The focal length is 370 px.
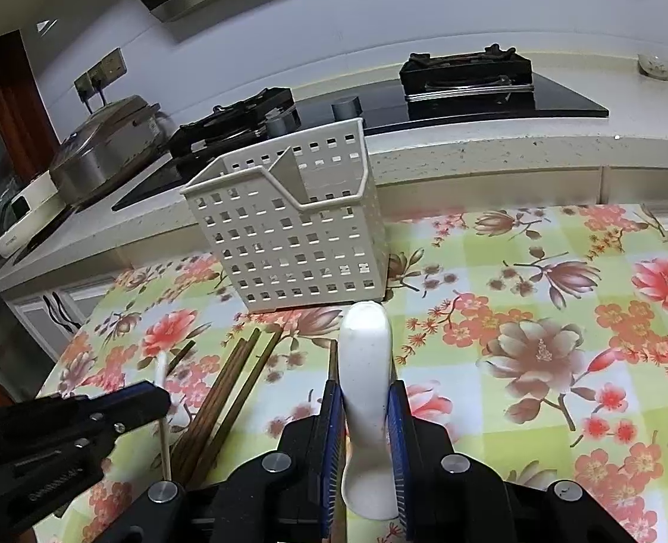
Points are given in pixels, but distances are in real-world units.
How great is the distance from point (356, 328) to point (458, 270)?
25.1 cm

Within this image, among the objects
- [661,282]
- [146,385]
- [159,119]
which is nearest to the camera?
[146,385]

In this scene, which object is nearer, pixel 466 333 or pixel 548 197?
pixel 466 333

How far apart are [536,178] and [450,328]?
226 mm

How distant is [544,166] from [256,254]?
306 mm

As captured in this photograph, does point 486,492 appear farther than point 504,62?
No

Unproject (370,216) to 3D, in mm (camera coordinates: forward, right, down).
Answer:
(295, 30, -45)

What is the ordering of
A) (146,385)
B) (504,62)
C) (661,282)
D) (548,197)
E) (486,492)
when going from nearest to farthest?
(486,492) < (146,385) < (661,282) < (548,197) < (504,62)

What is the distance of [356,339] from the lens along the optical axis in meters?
0.11

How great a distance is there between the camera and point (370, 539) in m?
0.17

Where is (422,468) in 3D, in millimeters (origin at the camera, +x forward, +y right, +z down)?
(73, 20, 45)

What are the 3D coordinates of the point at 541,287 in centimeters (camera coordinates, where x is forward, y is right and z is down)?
(28.3, 18.0, 1.1)

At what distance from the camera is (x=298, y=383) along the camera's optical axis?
10.91 inches

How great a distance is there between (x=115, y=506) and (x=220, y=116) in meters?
0.66

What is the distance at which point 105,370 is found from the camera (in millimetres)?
371

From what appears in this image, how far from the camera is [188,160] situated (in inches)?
25.75

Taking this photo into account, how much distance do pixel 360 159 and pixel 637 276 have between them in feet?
0.92

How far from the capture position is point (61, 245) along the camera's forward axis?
0.59 m

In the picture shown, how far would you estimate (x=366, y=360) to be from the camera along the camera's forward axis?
0.11 metres

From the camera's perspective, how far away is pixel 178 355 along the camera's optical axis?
0.34m

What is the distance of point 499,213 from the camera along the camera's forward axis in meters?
0.39

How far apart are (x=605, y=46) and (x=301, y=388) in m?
1.05

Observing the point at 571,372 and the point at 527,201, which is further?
the point at 527,201
